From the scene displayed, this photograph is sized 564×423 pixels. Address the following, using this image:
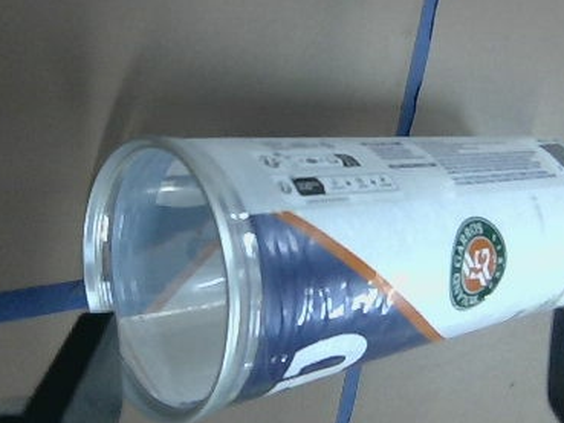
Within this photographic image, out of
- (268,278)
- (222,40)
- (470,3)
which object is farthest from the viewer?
(470,3)

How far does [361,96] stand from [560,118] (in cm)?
15.6

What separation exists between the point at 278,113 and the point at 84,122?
0.240ft

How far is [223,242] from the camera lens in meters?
0.17

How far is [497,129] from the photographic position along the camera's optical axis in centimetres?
34.4

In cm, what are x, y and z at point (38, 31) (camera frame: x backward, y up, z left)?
(-18.9, 4.8, 6.5)

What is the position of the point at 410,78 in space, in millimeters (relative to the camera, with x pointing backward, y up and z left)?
(-291, 55, -53)

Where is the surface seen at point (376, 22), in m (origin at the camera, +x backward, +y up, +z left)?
(-0.268, 0.072, -0.036)

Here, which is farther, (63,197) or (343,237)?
(63,197)

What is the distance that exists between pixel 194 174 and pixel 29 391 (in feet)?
0.32

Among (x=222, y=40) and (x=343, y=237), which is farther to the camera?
(x=222, y=40)

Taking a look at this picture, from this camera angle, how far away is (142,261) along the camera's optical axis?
0.707ft

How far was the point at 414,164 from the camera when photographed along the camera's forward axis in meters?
0.23

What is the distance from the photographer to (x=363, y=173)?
20.7 centimetres

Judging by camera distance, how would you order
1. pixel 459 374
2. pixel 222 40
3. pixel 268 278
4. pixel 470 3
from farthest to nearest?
1. pixel 459 374
2. pixel 470 3
3. pixel 222 40
4. pixel 268 278

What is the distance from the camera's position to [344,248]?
0.19m

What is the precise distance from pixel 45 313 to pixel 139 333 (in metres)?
0.03

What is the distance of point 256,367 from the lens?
6.97 inches

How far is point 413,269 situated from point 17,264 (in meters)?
0.11

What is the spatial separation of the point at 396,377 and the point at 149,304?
18.2cm

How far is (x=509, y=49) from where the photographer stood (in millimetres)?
329

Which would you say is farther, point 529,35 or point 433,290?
point 529,35

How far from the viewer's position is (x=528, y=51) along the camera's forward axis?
0.34m
